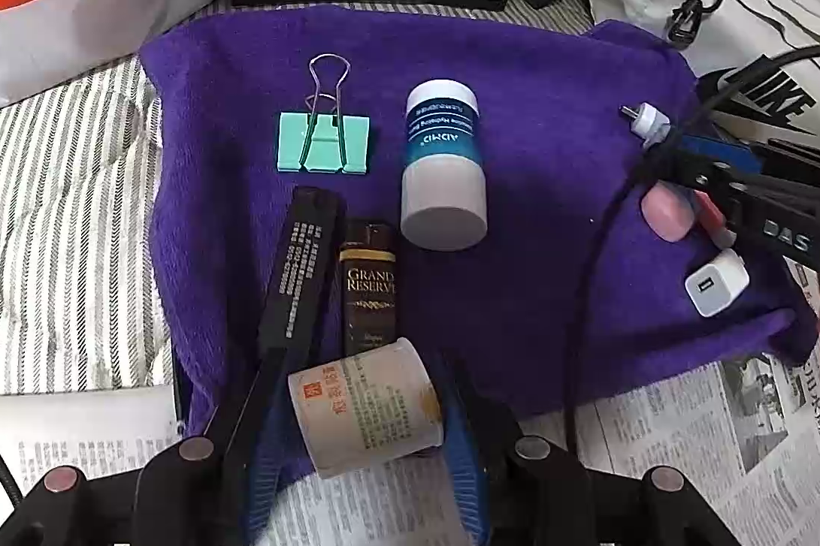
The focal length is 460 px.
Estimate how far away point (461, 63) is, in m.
0.255
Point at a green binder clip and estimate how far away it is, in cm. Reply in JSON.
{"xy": [317, 140], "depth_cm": 20.8}
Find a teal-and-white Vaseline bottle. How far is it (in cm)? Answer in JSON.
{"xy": [443, 215], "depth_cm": 18.0}
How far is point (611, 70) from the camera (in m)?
0.270
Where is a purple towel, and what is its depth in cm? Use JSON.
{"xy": [559, 147], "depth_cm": 24.9}
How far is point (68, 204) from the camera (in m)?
0.193
